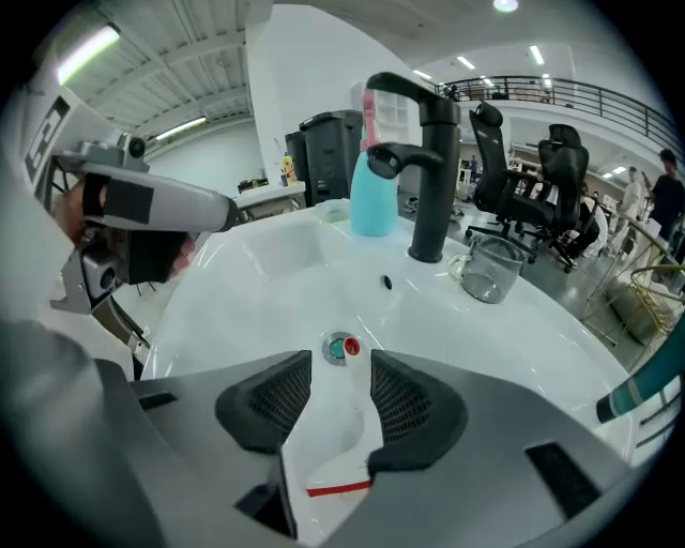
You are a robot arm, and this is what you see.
What's the range from the camera to the spot at pixel (354, 274)? Reply in plain English. -> In camera coordinates, the spot at pixel (354, 274) has a depth of 27.2cm.
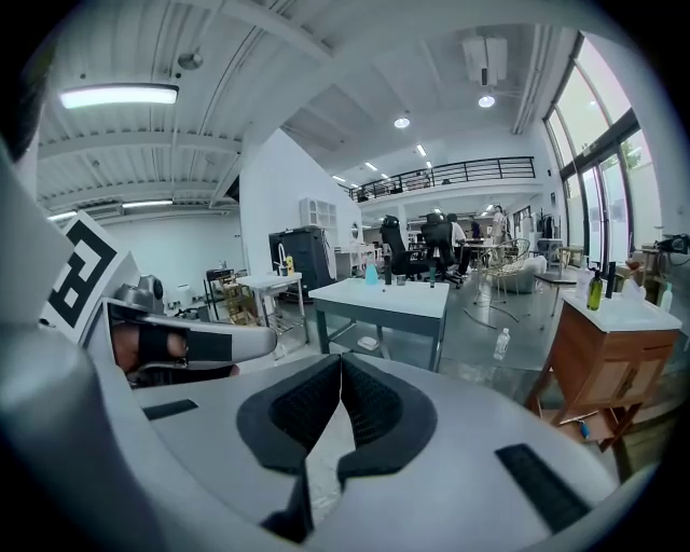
What's the range from the camera to the spot at pixel (321, 307)? Reply in plain English. -> In camera coordinates, the spot at pixel (321, 307) has a depth of 90.2cm.
